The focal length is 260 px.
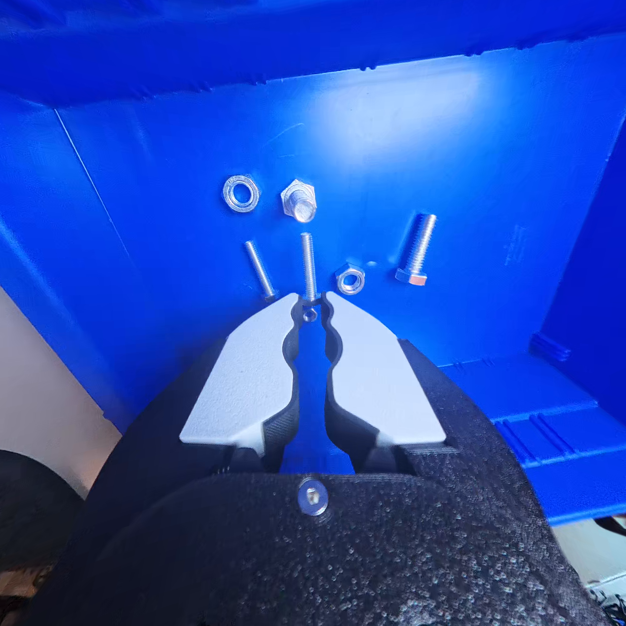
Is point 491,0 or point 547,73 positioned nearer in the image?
point 491,0

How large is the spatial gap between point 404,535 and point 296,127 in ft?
0.474

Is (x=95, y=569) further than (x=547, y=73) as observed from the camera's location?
No

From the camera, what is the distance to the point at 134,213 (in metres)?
0.128

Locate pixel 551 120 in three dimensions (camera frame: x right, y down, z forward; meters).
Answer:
(0.117, -0.095, 0.130)

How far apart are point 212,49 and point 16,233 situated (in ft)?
0.289

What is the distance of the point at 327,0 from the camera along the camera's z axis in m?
0.068

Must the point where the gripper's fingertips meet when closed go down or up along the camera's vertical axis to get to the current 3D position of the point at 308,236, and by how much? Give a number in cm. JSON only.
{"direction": "up", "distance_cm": 3.0}

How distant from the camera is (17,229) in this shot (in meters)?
0.088

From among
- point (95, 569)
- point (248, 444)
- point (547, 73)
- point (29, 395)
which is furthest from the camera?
point (29, 395)

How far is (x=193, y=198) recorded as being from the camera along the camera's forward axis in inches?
5.06

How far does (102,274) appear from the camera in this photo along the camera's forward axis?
0.397 ft

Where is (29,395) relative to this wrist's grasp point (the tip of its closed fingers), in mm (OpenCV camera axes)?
(-196, 65, 37)

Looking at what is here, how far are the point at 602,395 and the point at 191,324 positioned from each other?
26.2 centimetres

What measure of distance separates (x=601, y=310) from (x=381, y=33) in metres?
0.190

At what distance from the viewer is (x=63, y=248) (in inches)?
4.10

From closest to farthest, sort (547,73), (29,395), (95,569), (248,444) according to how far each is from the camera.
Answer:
1. (95,569)
2. (248,444)
3. (547,73)
4. (29,395)

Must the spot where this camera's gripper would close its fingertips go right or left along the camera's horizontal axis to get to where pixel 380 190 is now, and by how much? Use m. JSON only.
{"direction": "right", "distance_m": 0.035}

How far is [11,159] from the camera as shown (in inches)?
3.50

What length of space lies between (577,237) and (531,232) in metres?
0.033

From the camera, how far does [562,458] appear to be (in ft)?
0.484

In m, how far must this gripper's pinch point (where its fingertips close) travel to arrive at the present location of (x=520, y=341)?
0.175

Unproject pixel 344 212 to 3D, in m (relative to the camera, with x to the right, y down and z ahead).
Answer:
(0.017, -0.054, 0.141)

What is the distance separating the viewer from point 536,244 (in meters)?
0.163

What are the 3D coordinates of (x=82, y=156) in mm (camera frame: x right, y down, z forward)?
(-101, -68, 115)
